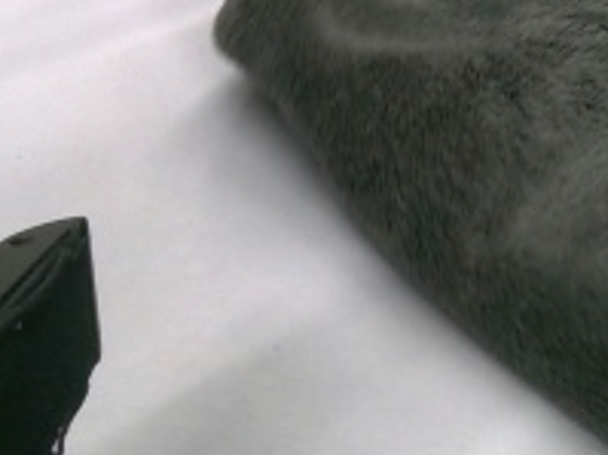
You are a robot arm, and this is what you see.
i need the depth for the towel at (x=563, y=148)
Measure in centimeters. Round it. Around 17 centimeters
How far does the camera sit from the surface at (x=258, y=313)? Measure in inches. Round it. Around 6 inches
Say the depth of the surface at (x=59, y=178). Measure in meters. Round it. Around 0.17 meters
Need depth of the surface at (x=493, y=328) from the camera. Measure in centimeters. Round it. Around 15 centimeters
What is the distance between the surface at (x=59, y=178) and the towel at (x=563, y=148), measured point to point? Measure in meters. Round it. Around 0.13 meters
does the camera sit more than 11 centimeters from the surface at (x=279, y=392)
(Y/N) Y
